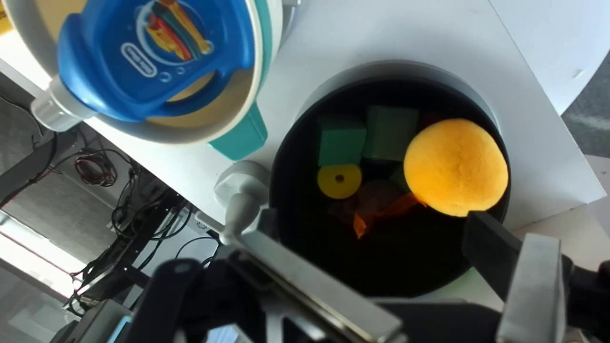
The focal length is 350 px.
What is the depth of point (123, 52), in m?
0.156
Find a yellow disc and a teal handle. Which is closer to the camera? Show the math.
Yellow disc: pixel (340, 177), depth ≈ 28.1 cm
Teal handle: pixel (240, 142), depth ≈ 19.1 cm
Depths: 19.1 < 28.1
Answer: teal handle
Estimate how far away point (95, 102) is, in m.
0.167
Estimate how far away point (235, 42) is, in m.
0.167
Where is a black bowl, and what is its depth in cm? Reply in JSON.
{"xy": [405, 260], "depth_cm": 28.9}
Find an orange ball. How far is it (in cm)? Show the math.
Location: (456, 168)
Opposite edges: (412, 190), (498, 147)
Span in the image = sqrt((498 - 412)^2 + (190 - 147)^2) = 96 px
Real span ≈ 5.9 cm
Distance from the camera = focal length * real span / span in the image = 350 * 5.9 / 96 = 21.5 cm
